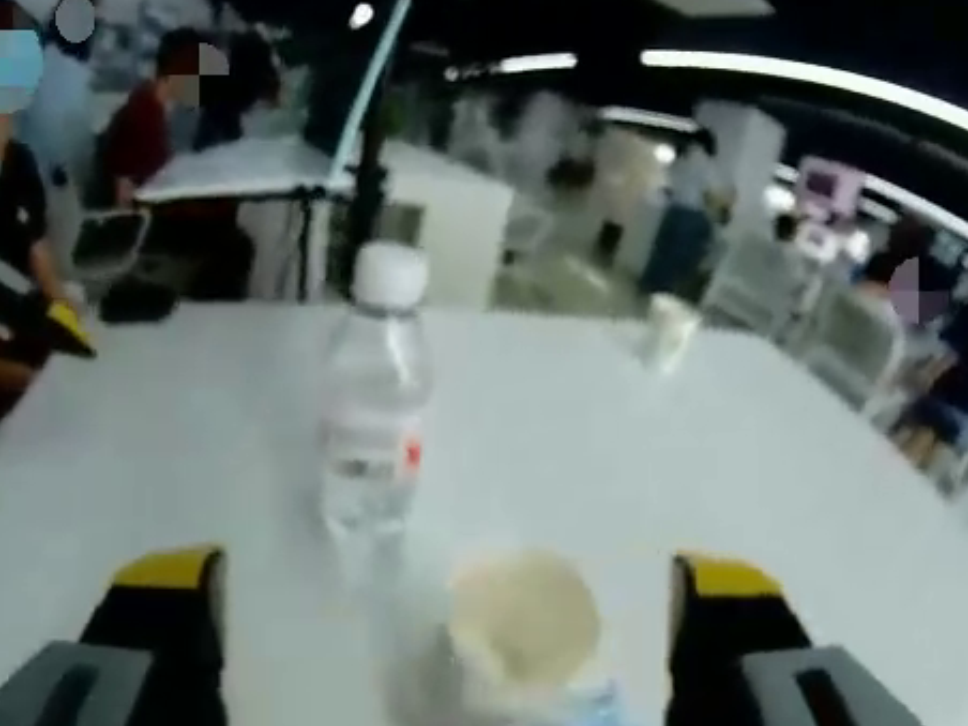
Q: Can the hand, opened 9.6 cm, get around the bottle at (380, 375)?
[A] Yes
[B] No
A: [A] Yes
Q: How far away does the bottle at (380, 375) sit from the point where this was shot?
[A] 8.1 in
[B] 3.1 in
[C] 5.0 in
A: [A] 8.1 in
